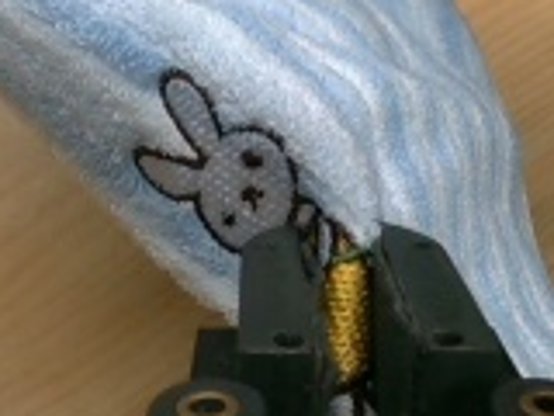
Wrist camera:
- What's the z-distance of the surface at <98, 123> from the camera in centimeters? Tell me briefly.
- I'd estimate 11.9cm.
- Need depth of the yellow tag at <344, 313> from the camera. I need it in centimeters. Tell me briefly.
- It's about 10.1cm away.
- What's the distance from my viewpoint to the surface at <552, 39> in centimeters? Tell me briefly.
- Depth: 34.9cm.
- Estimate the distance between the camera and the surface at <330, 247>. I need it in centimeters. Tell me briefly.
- Looks like 10.9cm.
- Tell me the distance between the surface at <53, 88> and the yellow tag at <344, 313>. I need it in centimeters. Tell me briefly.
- It comes to 5.7cm.
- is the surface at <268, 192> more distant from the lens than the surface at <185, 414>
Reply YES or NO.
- YES
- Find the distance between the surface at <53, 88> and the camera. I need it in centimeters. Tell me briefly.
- 11.8cm.
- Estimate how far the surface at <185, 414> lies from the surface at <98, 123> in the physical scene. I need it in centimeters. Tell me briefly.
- It's about 6.3cm.
